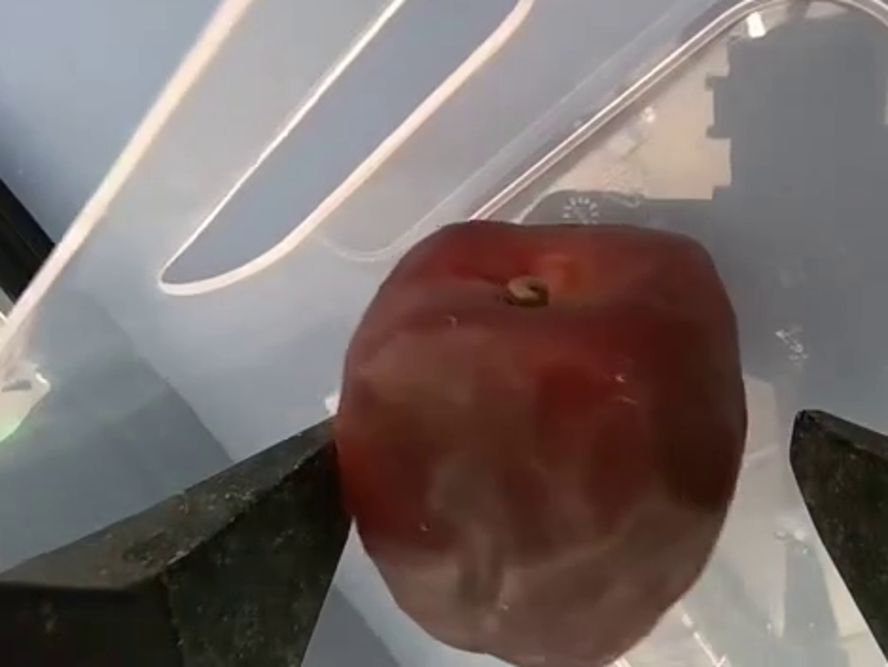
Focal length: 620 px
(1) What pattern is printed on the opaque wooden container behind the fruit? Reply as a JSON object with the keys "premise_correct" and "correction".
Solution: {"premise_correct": false, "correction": "The container is clear plastic, not opaque wood, and no printed pattern is plain to see on it."}
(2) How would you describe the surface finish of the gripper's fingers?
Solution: Dark, with pale specks and scuffs
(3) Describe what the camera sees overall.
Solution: A dark red, apple-like fruit with a short stem sits between two dark gripper fingers. Behind it is a clear plastic container with shiny, rounded edges. Pale light and grey shadows or reflections show across the plastic.
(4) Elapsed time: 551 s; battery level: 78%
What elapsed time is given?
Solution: 551 s
